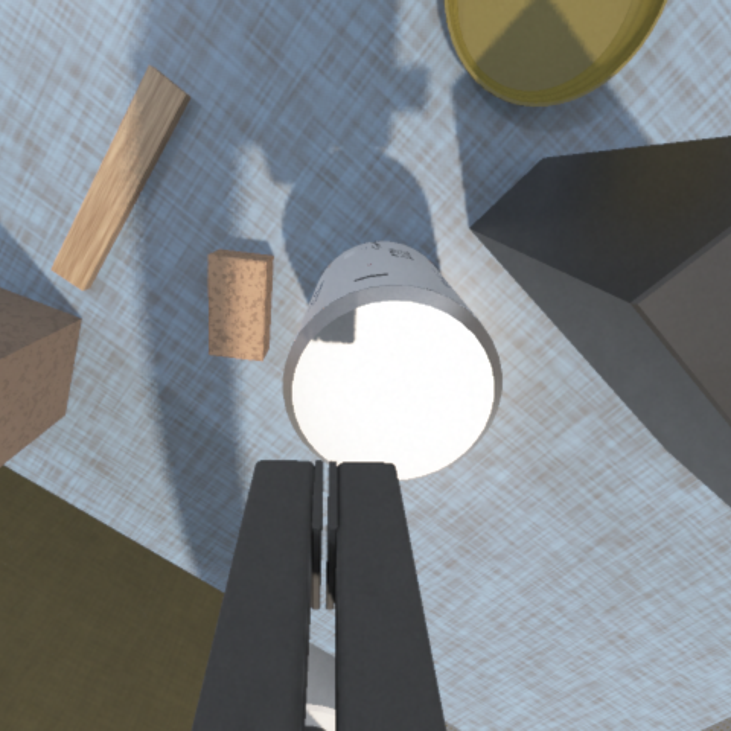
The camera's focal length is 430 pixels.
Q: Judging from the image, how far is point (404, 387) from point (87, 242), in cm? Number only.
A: 19.3
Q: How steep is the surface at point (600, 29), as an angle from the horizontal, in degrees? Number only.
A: 0
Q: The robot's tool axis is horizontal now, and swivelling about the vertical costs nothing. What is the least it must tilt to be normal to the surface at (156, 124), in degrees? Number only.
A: 90
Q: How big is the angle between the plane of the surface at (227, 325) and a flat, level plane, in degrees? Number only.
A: 0
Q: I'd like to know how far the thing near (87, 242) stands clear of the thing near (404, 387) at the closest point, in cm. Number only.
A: 10.0
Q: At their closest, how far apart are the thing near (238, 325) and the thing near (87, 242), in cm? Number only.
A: 4.8
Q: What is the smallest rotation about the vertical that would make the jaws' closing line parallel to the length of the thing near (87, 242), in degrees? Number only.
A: 54
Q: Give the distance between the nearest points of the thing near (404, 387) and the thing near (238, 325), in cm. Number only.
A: 2.4
